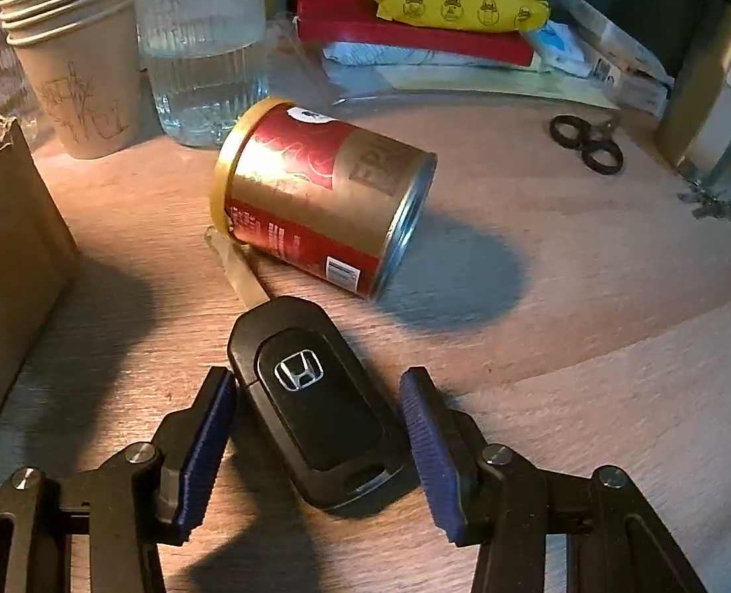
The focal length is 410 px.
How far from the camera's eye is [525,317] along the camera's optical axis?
6.10 inches

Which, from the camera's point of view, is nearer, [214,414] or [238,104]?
[214,414]

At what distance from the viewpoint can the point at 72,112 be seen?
5.79 inches

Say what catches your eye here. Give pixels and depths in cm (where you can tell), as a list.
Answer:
- black Honda car key (317, 399): 11.1 cm
- steel flask (720, 95)

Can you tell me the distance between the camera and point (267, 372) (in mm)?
113

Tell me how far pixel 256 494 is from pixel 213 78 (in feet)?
0.567

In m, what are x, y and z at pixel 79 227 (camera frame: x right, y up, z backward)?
(-0.129, 0.030, -0.150)

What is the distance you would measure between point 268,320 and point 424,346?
5.6 centimetres

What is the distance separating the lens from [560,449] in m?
0.126

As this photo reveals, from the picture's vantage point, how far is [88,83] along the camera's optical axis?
140 mm

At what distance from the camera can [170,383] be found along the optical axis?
121mm

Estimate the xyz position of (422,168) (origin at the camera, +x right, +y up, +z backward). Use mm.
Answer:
(17, 37, -114)

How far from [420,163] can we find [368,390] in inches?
2.64

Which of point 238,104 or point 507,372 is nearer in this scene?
point 507,372

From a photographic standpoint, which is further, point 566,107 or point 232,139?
point 566,107

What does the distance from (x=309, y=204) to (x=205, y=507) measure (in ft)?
0.278

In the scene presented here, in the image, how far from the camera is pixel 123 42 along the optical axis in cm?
14.0

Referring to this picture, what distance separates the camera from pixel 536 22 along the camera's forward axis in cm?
23.7
